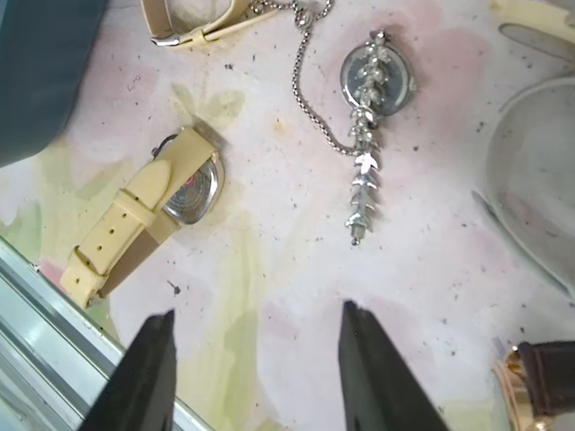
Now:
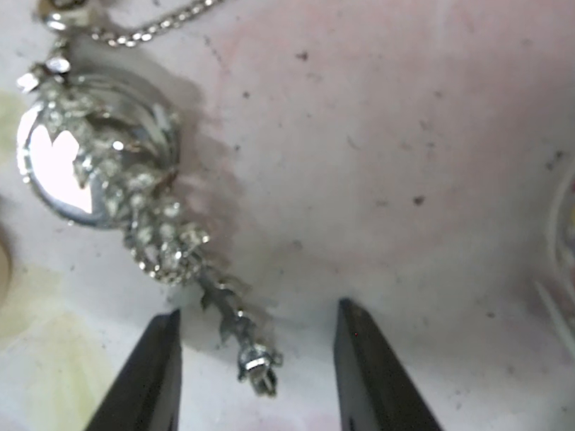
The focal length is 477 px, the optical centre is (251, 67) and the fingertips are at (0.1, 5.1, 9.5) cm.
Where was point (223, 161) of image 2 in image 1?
[325, 124]
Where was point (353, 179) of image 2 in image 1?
[383, 136]
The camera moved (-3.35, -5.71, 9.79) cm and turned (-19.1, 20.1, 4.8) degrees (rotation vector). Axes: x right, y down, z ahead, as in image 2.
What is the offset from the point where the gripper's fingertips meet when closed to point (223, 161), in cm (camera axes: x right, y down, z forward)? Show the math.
Match in image 1: (325, 124)
Lens distortion: small
With the camera's turn undone = (325, 124) rotated by (19.1, -20.1, -4.8) degrees = (152, -38)
Parallax in y = -38 - 161 = -199 px
Pixels from centre = -38 - 67 = -105 px
Depth = (focal length * move down - pixels from centre * move ahead) / parallax = (477 * (-5.71) - (-105) * 9.79) / (-199) = (-2723.67 - (-1027.95)) / (-199) = -1695.72 / (-199) = 8.5 cm
Right of the camera ~ -0.5 cm
Down from the camera ~ 1.5 cm
From the fingertips = (right, down, depth) - fingertips = (-0.5, 1.5, 8.5) - (0.1, 5.1, 9.5) = (-0.6, -3.6, -1.0) cm
Would the fingertips close on that exact spot? no
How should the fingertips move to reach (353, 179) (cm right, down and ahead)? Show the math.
Match in image 1: (383, 136)
Lens distortion: small
With the camera's turn undone = (383, 136) rotated by (19.1, -20.1, -4.8) degrees = (210, -30)
Parallax in y = -30 - 179 = -209 px
Pixels from centre = -30 - 67 = -97 px
Depth = (focal length * move down - pixels from centre * move ahead) / parallax = (477 * (-5.71) - (-97) * 9.79) / (-209) = (-2723.67 - (-949.63)) / (-209) = -1774.04 / (-209) = 8.5 cm
Right of the camera ~ 1.8 cm
Down from the camera ~ 1.8 cm
From the fingertips = (right, down, depth) - fingertips = (1.8, 1.8, 8.5) - (0.1, 5.1, 9.5) = (1.7, -3.3, -1.0) cm
Would the fingertips close on that exact spot? no
